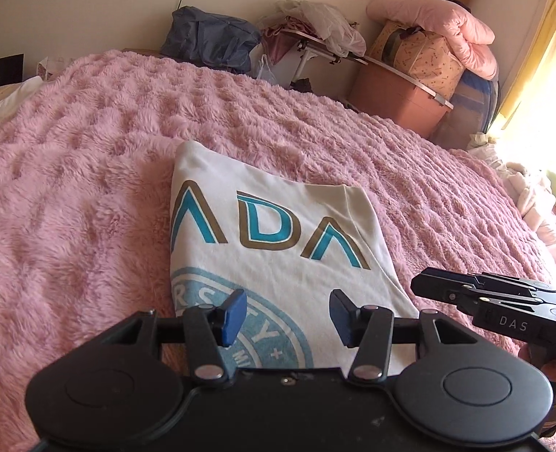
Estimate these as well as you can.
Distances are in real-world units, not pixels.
The point at column 426, row 318 and the point at column 357, row 251 sit about 20.5 cm from each other.
The point at column 240, row 149 lies at a distance from the point at column 109, row 255 of about 27.4 cm.
The camera sees the point at column 357, row 251 at a depth of 28.5 cm.
Along the camera's viewing axis, the point at column 240, row 149 is 42.2 cm out.
The estimated depth of the point at column 304, row 298 from the camera is 22.5 cm.
The 3D distance between the point at column 304, row 298 and the point at column 314, row 91 comes to 173.4 cm.
With the point at column 109, row 255 set to zero depth, the point at column 282, row 20 sits at 99.3 cm.
The distance between the lens and the point at column 426, row 318 is 8.3 cm.
